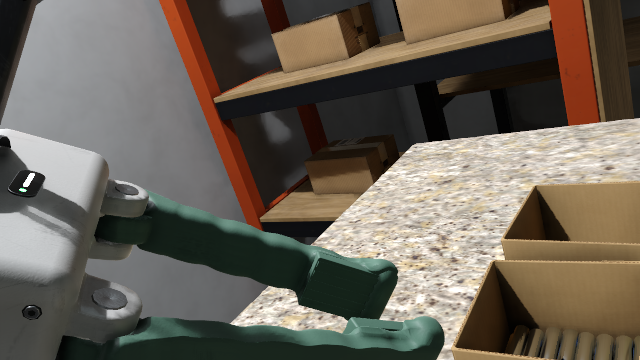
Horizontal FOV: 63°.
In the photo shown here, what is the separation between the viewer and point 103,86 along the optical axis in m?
1.712

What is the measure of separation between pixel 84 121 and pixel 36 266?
1.686 meters

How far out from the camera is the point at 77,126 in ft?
5.358

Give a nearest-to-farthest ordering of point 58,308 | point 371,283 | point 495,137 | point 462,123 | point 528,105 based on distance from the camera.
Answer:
point 58,308 → point 371,283 → point 495,137 → point 528,105 → point 462,123

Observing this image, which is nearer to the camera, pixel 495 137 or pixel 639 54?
pixel 495 137

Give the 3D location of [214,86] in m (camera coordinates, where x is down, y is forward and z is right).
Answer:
(-0.346, 1.915, -0.390)

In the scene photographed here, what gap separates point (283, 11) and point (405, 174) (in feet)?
4.812

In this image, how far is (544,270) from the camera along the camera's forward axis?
1.369 ft

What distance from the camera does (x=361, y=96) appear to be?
3002 mm

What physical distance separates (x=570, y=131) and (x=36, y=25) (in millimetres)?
1488

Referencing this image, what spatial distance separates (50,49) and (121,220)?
5.310ft

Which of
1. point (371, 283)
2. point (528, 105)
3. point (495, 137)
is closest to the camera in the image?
point (371, 283)

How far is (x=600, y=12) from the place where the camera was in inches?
49.79

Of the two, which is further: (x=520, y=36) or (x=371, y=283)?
(x=520, y=36)

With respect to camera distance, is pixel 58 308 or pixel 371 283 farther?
pixel 371 283

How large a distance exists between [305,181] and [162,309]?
834 millimetres

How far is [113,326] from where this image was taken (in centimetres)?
13.4

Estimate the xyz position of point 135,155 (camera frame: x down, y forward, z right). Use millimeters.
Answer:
(-85, 1792, -639)

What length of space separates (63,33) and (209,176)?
720mm

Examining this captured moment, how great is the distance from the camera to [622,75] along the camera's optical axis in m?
1.540

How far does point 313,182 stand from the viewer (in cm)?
208.1

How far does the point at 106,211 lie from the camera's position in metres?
0.198

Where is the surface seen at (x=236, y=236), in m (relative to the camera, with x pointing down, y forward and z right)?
(0.024, 0.221, -0.036)
